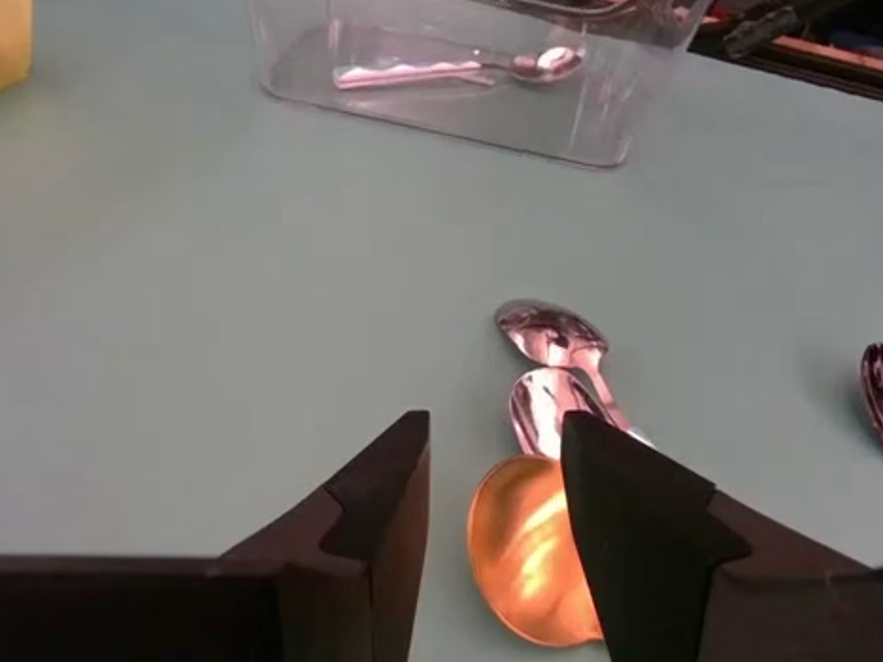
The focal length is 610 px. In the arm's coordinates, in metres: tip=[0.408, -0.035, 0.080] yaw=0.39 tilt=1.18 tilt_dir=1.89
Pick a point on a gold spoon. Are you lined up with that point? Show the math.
Gold spoon: pixel (527, 549)
Going straight down, the gripper lands at: (423, 621)
Error right in the image ≈ 0.024 m
Error up in the image ≈ 0.011 m
Image right, in the arm's axes = (cos(yaw), sin(yaw)) = (cos(0.39), sin(0.39)) = (0.925, 0.380)
Image up, in the arm's axes = (-sin(yaw), cos(yaw)) = (-0.380, 0.925)
Move = error right × image right + error up × image up = 0.024 × (0.925, 0.380) + 0.011 × (-0.380, 0.925) = (0.018, 0.019) m
Target = tip + move = (0.408, -0.035) + (0.018, 0.019) = (0.426, -0.016) m
Length of the move = √(0.018² + 0.019²) = 0.026 m
Lined up (within 0.02 m)? 0.026 ≥ 0.02, so no
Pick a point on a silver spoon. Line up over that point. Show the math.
Silver spoon: pixel (451, 68)
Going straight down, the gripper lands at: (423, 621)
Error right in the image ≈ 0.006 m
Error up in the image ≈ 0.313 m
Image right, in the arm's axes = (cos(yaw), sin(yaw)) = (cos(0.39), sin(0.39)) = (0.925, 0.380)
Image up, in the arm's axes = (-sin(yaw), cos(yaw)) = (-0.380, 0.925)
Move = error right × image right + error up × image up = 0.006 × (0.925, 0.380) + 0.313 × (-0.380, 0.925) = (-0.113, 0.292) m
Target = tip + move = (0.408, -0.035) + (-0.113, 0.292) = (0.295, 0.257) m
Length of the move = √((-0.113)² + 0.292²) = 0.313 m
Lined up before moving (within 0.02 m)? 0.313 ≥ 0.02, so no
